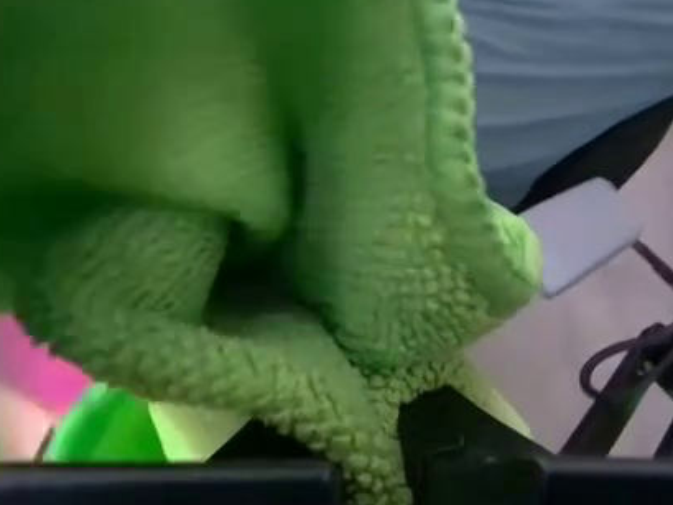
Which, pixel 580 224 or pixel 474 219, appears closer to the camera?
pixel 474 219

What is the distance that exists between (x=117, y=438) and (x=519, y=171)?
0.69 m

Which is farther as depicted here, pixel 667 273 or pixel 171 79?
pixel 667 273

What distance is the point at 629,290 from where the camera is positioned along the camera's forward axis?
5.607 feet

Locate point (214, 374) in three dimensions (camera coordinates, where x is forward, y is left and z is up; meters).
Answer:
(0.070, 0.016, -0.016)

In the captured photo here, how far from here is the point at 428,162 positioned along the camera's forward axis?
0.08 metres

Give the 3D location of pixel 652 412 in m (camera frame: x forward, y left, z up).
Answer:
(0.422, -0.240, -0.122)

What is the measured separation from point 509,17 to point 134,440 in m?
0.58

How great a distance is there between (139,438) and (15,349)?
157 millimetres

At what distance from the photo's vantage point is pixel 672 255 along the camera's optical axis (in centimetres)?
181.5

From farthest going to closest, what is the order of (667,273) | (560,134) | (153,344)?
(667,273) > (560,134) > (153,344)

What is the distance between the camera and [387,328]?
0.08m

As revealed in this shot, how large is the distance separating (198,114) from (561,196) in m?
0.64

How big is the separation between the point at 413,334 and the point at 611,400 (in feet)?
1.35

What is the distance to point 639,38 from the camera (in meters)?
0.64

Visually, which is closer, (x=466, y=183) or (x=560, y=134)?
(x=466, y=183)

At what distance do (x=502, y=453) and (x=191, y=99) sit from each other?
0.210ft

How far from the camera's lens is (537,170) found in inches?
30.26

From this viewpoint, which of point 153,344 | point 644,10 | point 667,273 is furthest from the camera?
point 667,273

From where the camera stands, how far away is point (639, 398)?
1.396 ft

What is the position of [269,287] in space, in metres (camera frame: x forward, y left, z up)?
(0.093, 0.012, -0.006)

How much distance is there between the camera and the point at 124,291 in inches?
2.92

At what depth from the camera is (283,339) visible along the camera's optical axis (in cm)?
7.9
